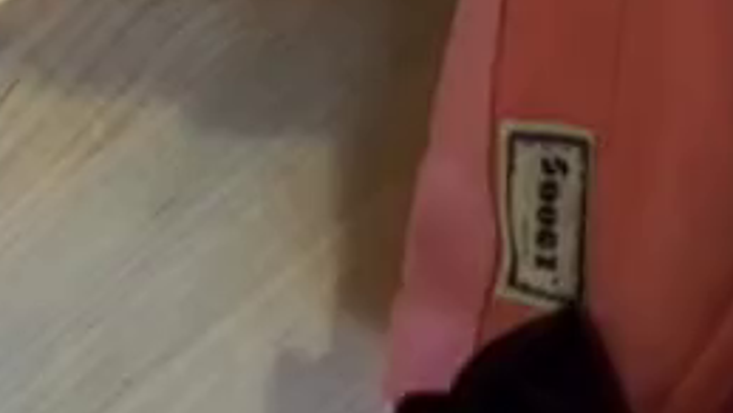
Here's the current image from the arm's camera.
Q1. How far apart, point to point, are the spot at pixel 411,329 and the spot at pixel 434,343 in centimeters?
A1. 0.8 cm.

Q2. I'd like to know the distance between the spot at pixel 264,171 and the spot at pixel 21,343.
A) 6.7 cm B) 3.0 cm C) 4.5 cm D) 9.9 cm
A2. A

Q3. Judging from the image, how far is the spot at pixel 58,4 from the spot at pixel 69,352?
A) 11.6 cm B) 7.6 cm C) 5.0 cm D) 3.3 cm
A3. B

